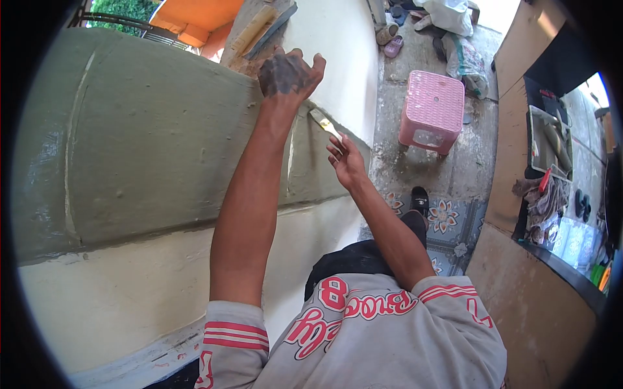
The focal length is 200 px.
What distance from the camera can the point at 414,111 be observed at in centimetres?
75.2

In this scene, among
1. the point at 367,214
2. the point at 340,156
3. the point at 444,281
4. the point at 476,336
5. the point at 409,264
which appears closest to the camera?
the point at 476,336

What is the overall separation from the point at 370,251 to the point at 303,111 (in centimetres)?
39.6

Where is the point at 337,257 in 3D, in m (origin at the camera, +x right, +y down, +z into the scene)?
(0.049, 0.140, 0.454)

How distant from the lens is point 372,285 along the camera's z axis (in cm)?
36.3

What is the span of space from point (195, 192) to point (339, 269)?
328 millimetres

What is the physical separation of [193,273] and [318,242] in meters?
0.540

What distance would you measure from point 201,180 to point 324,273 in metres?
0.319

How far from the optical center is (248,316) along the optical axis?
7.59 inches

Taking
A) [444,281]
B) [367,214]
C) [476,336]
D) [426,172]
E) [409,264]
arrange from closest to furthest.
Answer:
[476,336]
[444,281]
[409,264]
[367,214]
[426,172]

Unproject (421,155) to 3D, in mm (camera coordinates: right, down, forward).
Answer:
(683, -276, 1163)

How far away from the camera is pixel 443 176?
110.3 cm

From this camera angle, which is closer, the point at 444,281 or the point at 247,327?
the point at 247,327

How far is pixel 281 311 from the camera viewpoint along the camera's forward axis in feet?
1.918

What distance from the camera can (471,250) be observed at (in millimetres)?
1030

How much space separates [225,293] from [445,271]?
1448mm

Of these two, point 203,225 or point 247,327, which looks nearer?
point 247,327

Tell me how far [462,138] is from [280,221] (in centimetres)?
124.4

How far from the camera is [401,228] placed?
1.292 ft

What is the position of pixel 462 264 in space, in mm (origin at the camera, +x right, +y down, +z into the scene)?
(1023, 471, 1065)

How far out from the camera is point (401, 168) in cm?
122.4

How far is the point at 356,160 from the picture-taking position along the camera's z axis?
46.3 centimetres

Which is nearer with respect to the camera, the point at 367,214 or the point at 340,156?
the point at 367,214
